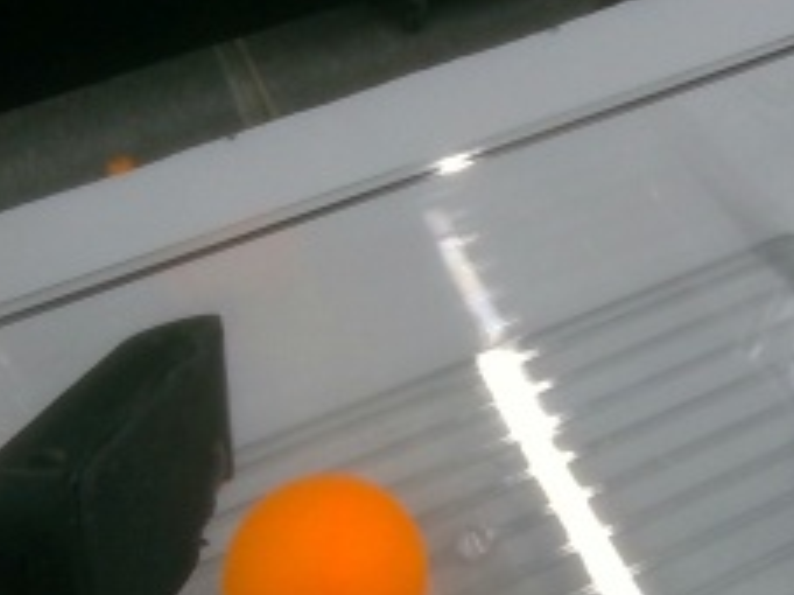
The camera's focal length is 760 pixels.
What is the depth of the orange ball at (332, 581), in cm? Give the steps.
Actual size ≈ 3.9 cm
Opposite edges: (222, 581), (428, 581)
Apparent size = 428 − 222 = 206 px
Depth = focal length × actual size / apparent size = 760 × 3.9 / 206 = 14.4 cm
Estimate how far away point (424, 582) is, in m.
0.148
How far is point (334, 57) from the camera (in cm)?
131.2
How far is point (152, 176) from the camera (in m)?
0.254
